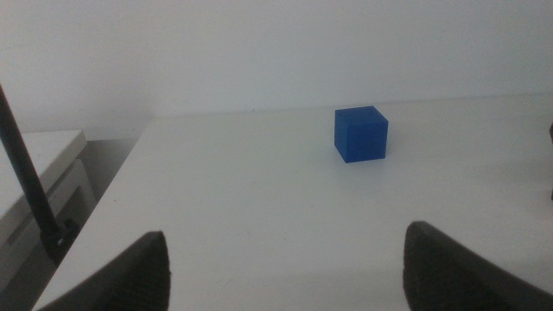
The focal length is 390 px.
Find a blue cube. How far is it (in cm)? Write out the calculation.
Position in the image: (359, 122)
Edges: (334, 137), (387, 131)
Apparent span = √((387 − 334)² + (137 − 131)²) = 53 px
Actual span ≈ 6.4 cm
Depth = focal length × actual span ÷ apparent span = 390 × 6.4 ÷ 53 = 47.1 cm
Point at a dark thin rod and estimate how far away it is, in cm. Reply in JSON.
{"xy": [12, 139], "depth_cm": 42.1}
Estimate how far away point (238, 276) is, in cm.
32.9
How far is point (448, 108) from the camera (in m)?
0.598
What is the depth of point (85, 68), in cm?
58.7
